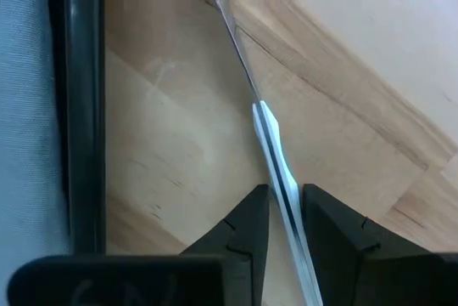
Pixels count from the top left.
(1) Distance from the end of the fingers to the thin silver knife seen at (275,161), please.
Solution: I estimate 1.7 cm.
